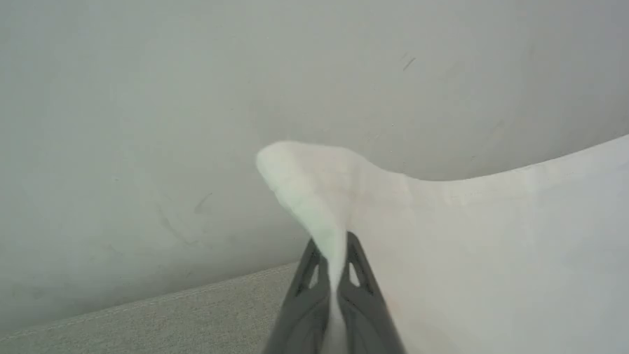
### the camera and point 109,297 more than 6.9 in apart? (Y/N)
Y

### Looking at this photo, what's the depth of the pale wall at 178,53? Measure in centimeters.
That's 26.0 cm.

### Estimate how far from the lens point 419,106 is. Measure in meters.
Roughly 0.341 m from the viewpoint.

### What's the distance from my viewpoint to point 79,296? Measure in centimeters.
40.1 cm, roughly.

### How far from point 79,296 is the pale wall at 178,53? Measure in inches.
Roughly 12.4 in.

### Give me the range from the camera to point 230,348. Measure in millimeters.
Close to 241 mm.

